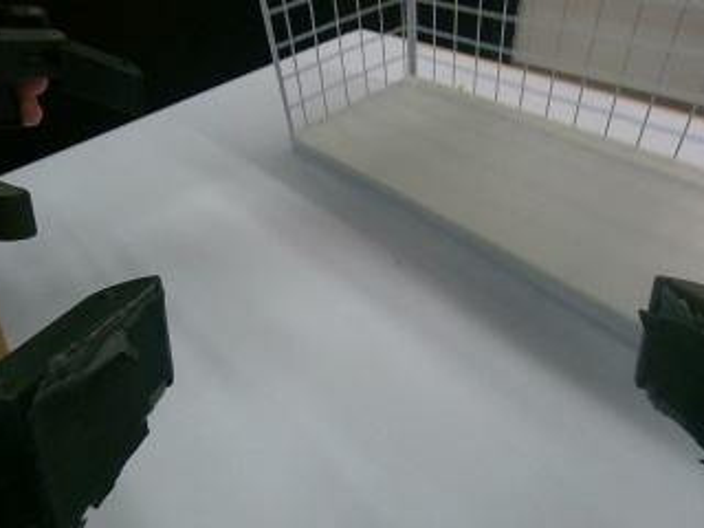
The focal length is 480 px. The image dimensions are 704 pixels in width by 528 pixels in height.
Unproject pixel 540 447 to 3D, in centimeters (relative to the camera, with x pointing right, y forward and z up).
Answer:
(8.6, 21.6, -8.4)

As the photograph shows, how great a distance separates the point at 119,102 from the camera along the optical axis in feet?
0.800

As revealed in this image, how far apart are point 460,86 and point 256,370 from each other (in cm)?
33.2

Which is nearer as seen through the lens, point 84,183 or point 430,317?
point 430,317

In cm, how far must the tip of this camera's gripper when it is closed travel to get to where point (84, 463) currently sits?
7.0

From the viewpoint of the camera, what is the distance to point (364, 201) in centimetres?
36.3

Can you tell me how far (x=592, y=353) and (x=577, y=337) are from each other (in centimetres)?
1.1

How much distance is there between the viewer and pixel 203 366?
273 mm

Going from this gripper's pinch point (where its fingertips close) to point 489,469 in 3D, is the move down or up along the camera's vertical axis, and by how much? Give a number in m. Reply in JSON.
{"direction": "down", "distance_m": 0.086}

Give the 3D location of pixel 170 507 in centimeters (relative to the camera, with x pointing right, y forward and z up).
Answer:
(-8.3, 21.9, -11.2)

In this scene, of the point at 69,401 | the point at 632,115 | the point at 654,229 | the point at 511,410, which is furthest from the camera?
the point at 632,115

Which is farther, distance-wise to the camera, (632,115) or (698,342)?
(632,115)

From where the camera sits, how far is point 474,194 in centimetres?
33.0

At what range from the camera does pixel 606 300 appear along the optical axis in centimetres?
25.1

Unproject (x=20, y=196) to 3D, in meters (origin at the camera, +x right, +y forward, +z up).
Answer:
(-0.112, 0.163, 0.023)

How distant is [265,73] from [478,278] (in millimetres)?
393

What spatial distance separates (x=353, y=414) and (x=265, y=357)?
63mm

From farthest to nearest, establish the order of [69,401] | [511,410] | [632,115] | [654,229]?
[632,115] > [654,229] > [511,410] > [69,401]

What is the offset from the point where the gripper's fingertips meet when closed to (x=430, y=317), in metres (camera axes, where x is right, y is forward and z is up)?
(0.035, 0.165, -0.025)

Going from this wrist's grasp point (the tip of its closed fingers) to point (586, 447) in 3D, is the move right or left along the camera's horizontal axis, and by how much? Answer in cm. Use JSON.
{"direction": "right", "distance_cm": 9.5}

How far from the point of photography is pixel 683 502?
0.631ft

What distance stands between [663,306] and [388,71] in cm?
48.3

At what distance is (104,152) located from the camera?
47.1cm

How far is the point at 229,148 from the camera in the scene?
0.445 meters

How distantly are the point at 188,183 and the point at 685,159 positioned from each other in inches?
15.22

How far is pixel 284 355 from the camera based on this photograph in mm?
271
